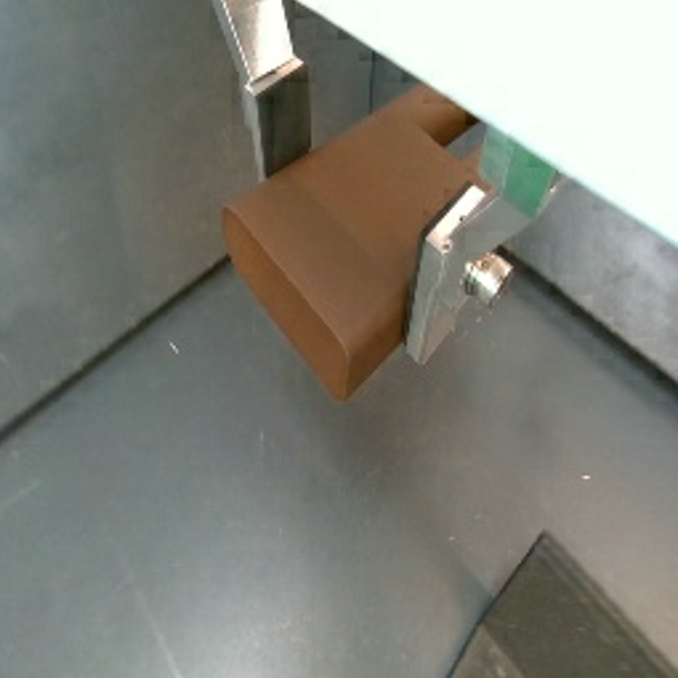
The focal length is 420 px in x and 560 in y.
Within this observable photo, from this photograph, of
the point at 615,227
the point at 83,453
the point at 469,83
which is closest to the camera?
the point at 469,83

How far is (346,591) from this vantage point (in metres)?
0.185

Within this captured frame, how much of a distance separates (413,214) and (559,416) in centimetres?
14.1

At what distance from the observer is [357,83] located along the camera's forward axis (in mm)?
308

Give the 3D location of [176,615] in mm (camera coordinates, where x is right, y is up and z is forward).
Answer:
(-71, -91, 179)

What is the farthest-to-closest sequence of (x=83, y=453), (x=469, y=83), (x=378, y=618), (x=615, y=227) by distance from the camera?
1. (x=615, y=227)
2. (x=83, y=453)
3. (x=378, y=618)
4. (x=469, y=83)

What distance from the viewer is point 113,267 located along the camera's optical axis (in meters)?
0.229

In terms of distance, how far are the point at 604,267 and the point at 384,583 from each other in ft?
0.599

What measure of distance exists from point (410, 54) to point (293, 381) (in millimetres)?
167

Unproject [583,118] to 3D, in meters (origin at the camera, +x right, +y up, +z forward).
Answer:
(0.037, 0.025, 0.063)

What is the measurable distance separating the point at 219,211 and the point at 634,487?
0.256 metres

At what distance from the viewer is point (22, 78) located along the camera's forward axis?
203 mm

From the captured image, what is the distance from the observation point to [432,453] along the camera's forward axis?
215mm

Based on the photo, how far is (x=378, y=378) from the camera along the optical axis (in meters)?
0.234

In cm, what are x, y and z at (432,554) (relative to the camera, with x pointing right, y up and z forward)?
(4.3, -7.5, 19.3)

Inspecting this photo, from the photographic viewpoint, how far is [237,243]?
14.5 cm

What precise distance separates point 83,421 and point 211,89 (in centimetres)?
16.3

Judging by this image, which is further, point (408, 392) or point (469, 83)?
point (408, 392)

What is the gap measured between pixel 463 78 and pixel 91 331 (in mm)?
222

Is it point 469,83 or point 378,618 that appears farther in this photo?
point 378,618

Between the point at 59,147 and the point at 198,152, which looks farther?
the point at 198,152

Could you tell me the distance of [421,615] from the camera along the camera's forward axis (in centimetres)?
18.1

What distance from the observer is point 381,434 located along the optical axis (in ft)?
0.717
